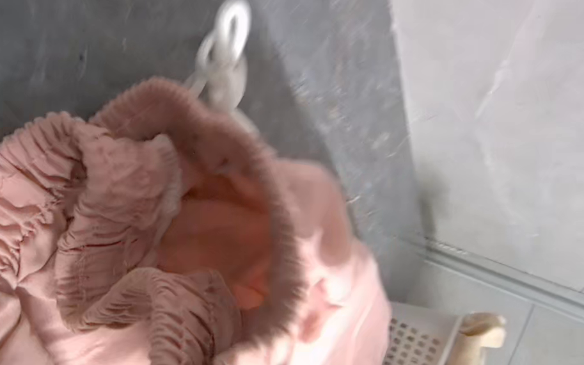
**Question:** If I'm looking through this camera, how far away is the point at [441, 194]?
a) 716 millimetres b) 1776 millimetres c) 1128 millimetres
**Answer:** a

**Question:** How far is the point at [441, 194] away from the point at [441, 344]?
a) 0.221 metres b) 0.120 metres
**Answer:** a

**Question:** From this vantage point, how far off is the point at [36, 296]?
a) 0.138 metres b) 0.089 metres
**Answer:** a

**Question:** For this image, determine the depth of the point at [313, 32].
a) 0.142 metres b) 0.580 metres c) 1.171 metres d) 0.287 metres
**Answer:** d

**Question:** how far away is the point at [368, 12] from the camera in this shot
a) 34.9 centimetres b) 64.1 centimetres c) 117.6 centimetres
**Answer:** a

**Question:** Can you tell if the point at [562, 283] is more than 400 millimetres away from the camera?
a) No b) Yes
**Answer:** b

